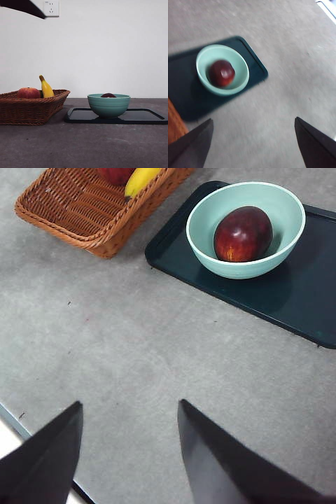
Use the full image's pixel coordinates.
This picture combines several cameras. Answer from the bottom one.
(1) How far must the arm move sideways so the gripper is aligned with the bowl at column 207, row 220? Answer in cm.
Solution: 9.6 cm to the right.
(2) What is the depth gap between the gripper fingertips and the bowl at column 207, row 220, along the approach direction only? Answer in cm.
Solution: 30.6 cm.
